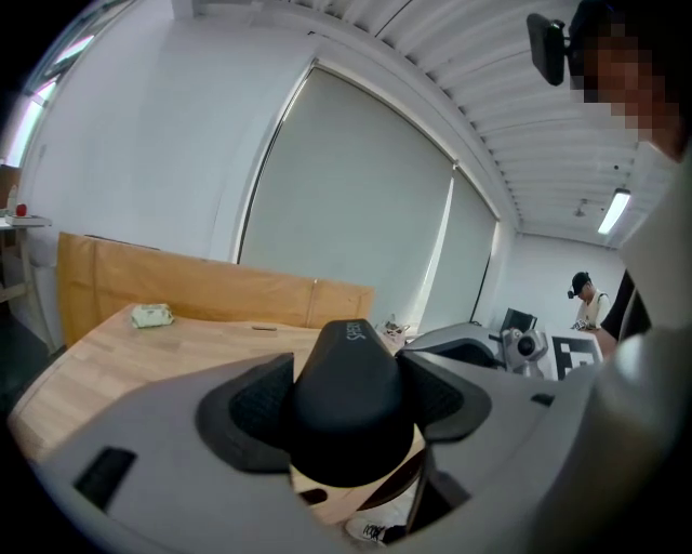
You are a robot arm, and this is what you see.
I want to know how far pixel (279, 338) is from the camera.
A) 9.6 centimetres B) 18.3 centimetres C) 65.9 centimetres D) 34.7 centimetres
C
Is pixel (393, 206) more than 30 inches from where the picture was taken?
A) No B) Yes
B
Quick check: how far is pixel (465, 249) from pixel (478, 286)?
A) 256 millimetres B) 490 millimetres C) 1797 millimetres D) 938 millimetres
D
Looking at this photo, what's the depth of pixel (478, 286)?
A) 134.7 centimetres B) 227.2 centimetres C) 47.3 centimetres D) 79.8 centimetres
B
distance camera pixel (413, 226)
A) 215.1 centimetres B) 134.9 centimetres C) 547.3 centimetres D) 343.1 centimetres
B
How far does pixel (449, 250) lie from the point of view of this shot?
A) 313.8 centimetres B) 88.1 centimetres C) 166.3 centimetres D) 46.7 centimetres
C
